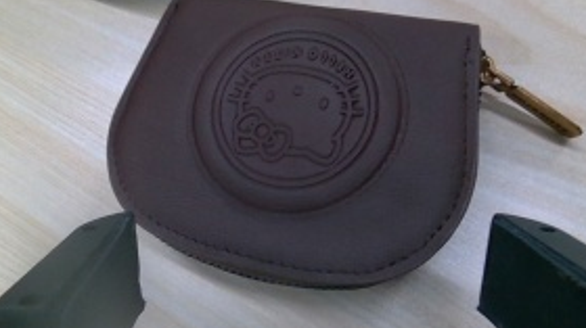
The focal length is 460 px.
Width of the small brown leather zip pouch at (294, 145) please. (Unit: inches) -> about 4.2 inches
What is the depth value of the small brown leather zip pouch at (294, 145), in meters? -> about 0.130 meters
